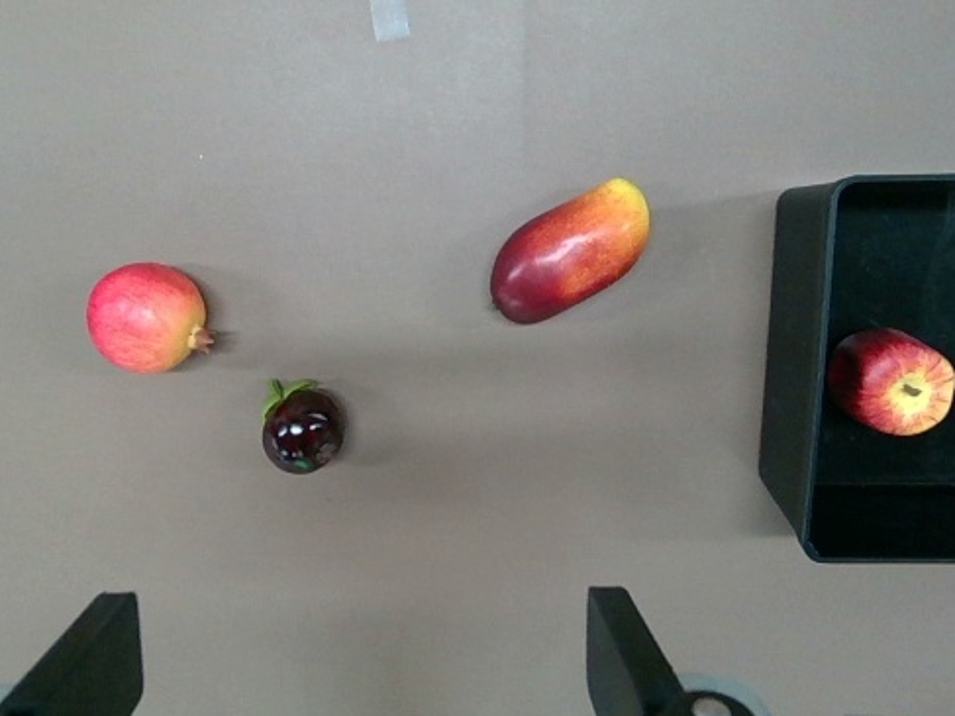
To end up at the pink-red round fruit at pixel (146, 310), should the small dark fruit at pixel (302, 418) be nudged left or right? Left
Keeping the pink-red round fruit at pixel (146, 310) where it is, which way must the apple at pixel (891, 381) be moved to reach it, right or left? Left
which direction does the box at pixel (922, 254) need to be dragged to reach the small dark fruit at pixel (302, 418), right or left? Left
